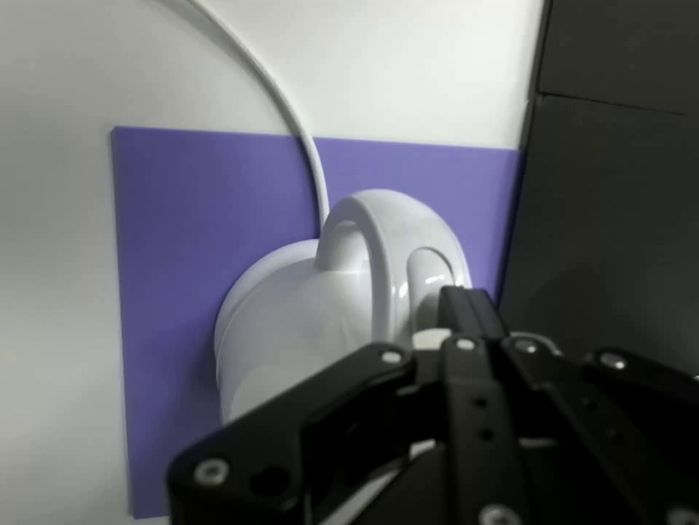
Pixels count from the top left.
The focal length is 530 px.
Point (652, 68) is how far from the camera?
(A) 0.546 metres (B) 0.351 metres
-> (B) 0.351 metres
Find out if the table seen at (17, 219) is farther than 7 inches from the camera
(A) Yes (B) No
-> (A) Yes
